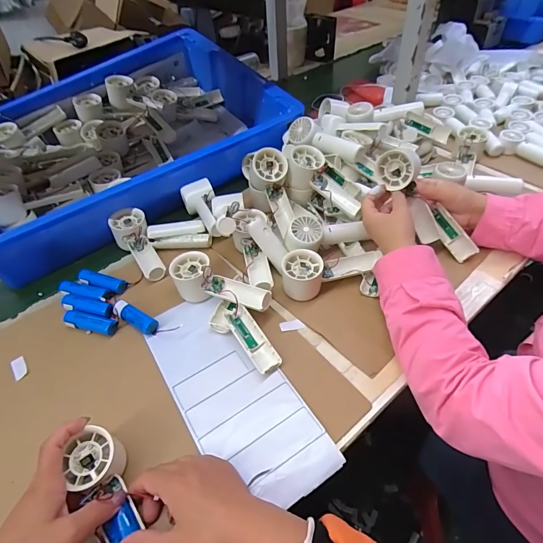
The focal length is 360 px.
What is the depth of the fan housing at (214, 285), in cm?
52.0
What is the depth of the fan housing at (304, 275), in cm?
52.6
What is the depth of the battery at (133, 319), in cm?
51.1
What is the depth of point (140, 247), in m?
0.572
